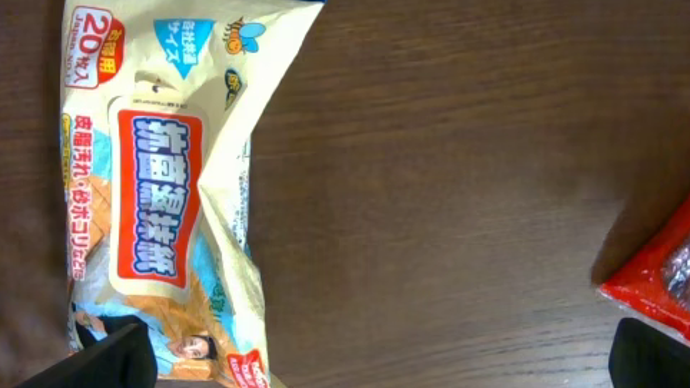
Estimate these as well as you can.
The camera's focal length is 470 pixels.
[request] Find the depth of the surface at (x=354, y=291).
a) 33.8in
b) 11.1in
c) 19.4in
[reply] b
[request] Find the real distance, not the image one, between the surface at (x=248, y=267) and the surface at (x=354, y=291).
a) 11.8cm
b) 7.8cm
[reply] b
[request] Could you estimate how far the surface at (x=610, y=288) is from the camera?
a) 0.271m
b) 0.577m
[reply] a
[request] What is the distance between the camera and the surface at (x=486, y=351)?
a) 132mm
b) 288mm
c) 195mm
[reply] b
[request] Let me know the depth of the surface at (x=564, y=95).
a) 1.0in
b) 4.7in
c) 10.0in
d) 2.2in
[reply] c
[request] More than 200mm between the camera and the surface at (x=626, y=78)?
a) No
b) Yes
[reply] b
